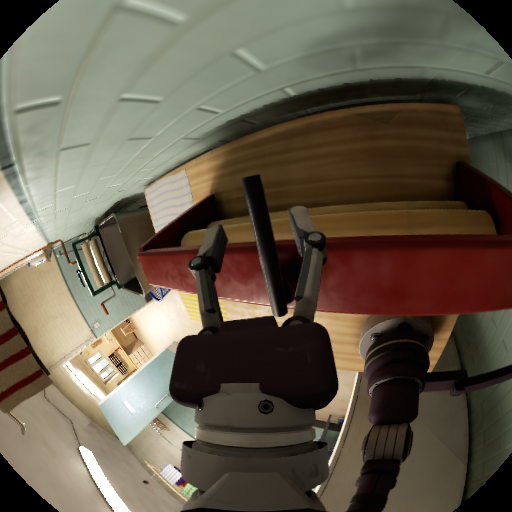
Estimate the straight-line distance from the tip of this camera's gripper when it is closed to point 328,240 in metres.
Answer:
0.083

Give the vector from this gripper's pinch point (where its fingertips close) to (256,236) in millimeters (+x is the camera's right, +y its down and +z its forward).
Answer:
(0, -2, 29)

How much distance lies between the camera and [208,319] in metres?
0.081

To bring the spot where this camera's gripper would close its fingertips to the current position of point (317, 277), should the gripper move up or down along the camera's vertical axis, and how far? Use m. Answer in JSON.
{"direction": "down", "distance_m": 0.023}

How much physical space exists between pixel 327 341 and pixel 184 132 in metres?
0.429

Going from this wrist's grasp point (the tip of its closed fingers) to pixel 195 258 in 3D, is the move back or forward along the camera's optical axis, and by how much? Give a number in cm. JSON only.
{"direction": "back", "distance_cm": 1.7}

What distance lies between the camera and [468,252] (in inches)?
3.70

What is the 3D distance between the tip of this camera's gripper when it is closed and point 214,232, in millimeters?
29

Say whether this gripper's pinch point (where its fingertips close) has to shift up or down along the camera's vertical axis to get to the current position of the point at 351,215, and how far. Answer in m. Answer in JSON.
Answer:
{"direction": "up", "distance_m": 0.044}

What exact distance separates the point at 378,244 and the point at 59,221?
108.2cm

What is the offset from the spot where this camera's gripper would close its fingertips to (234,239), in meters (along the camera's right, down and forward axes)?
(-0.038, -0.015, 0.214)

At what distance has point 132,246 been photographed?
2.845 ft

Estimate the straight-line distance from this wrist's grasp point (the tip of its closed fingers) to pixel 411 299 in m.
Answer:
0.155

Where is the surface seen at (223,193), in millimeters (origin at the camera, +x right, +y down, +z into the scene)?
(-94, -180, 536)

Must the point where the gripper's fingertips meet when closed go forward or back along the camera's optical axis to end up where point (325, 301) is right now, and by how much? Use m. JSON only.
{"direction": "forward", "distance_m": 0.059}

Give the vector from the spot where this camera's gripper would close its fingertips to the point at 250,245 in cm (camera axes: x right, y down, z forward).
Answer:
(-0.6, 0.2, 8.9)

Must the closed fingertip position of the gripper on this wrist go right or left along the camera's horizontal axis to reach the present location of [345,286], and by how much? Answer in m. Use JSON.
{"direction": "right", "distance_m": 0.085}

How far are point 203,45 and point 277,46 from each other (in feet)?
0.258

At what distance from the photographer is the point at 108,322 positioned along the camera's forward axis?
224.0 cm

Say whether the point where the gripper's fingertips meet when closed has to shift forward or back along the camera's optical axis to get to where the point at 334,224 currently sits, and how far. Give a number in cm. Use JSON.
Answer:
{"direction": "forward", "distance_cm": 12.5}
